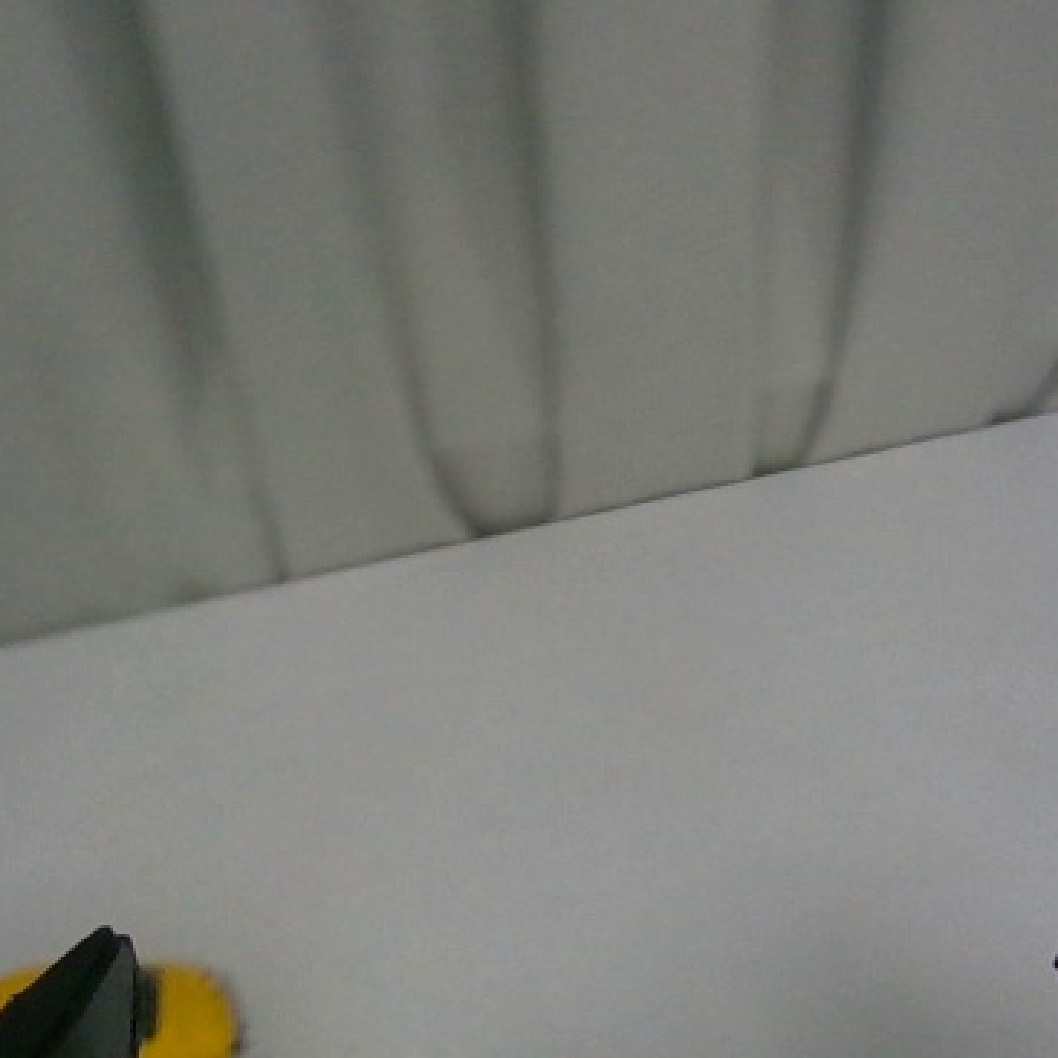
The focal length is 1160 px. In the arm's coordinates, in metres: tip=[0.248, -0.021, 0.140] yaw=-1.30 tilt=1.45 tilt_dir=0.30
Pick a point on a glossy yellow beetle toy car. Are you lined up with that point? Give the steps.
Glossy yellow beetle toy car: at (186, 1056)
Spot straight below the gripper: below the image
Gap right in the image ≈ -0.125 m
Gap up in the image ≈ 0.141 m
Image right, in the arm's axes = (cos(yaw), sin(yaw)) = (cos(-1.30), sin(-1.30)) = (0.267, -0.964)
Image up, in the arm's axes = (-sin(yaw), cos(yaw)) = (0.964, 0.267)
Move = gap right * image right + gap up * image up = -0.125 * (0.267, -0.964) + 0.141 * (0.964, 0.267) = (0.103, 0.158) m
New position = tip + move = (0.248, -0.021) + (0.103, 0.158) = (0.351, 0.137) m
Length of the move = sqrt(0.103^2 + 0.158^2) = 0.189 m
Lined up (within 0.02 m)? 0.189 >= 0.02, so no
